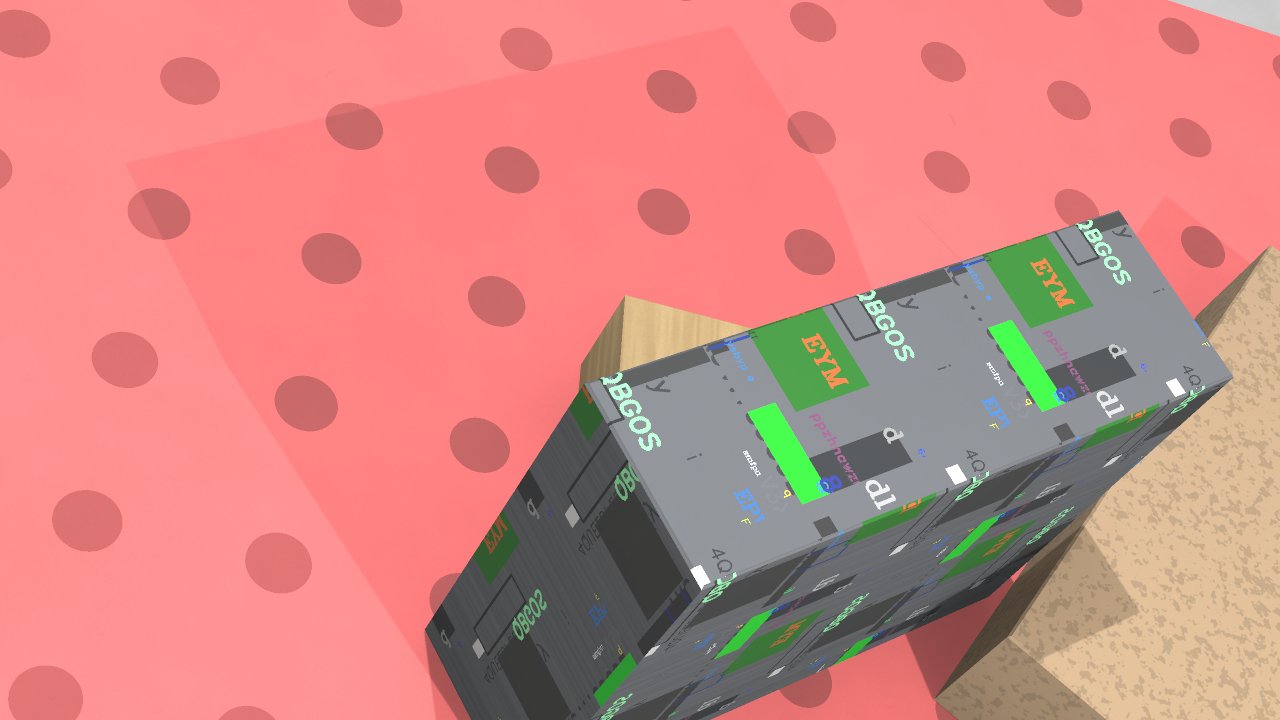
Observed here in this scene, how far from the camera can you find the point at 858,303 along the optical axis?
56.1 centimetres

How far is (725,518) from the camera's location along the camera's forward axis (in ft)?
1.67

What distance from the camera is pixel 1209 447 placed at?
28.05 inches

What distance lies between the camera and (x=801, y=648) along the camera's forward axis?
62.3cm

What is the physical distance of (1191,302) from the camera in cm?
81.9

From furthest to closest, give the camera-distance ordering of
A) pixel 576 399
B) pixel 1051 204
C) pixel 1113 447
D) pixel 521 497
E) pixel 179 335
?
1. pixel 1051 204
2. pixel 179 335
3. pixel 1113 447
4. pixel 521 497
5. pixel 576 399

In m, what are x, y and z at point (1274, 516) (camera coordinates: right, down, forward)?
(0.210, 0.052, 0.706)

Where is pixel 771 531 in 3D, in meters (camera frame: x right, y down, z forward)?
(0.032, 0.041, 0.513)

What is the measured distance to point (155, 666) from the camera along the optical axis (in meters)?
0.60

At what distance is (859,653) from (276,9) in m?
0.29

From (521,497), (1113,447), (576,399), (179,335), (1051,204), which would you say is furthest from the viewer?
(1051,204)

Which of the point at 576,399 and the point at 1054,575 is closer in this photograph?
the point at 576,399

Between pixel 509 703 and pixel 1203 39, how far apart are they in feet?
1.55

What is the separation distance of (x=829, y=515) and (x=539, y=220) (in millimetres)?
237

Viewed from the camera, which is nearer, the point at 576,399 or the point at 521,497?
the point at 576,399

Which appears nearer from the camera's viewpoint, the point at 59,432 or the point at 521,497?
the point at 521,497

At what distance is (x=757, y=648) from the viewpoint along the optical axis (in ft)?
1.94

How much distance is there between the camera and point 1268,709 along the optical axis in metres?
0.66

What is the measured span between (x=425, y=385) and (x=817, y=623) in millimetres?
154

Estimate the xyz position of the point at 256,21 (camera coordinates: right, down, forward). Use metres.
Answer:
(-0.131, -0.115, 0.729)

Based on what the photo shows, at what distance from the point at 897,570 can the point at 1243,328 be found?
21.9 cm

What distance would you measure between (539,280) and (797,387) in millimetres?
193

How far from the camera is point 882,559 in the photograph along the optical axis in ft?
1.87
